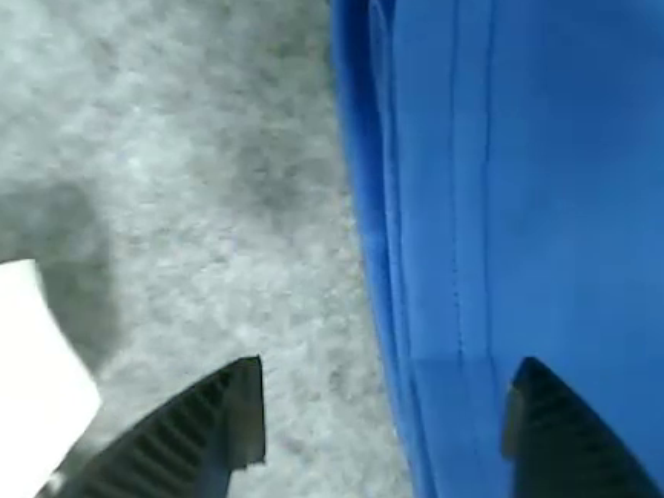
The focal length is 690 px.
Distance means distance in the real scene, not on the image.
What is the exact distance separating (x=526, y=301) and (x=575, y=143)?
3.5 cm

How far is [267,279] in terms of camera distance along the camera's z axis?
0.148 m

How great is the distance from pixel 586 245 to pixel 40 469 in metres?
0.121

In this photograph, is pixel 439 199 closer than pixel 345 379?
Yes

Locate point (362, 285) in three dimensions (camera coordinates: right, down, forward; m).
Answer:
(0.007, 0.008, 0.150)

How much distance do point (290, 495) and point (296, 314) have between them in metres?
0.053

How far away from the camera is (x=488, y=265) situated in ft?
0.484

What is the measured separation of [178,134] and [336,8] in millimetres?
38

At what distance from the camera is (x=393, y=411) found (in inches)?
6.49

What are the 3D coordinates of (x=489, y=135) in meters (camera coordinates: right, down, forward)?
(0.031, -0.022, 0.136)

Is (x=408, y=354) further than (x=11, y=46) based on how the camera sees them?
Yes

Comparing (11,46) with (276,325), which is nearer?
(11,46)

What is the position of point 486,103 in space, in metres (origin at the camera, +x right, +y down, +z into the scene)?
(0.029, -0.028, 0.133)

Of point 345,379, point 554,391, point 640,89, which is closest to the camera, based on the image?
point 554,391

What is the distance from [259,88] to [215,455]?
0.068m

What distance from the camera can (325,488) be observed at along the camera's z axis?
0.175 metres

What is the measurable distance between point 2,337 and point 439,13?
0.097m

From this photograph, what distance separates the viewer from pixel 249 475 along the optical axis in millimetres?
171

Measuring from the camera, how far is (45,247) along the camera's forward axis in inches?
5.54

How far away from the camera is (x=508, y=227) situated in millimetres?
145

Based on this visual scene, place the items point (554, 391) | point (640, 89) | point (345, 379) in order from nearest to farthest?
1. point (554, 391)
2. point (640, 89)
3. point (345, 379)

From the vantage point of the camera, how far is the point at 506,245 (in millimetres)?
147

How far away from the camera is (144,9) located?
0.124m
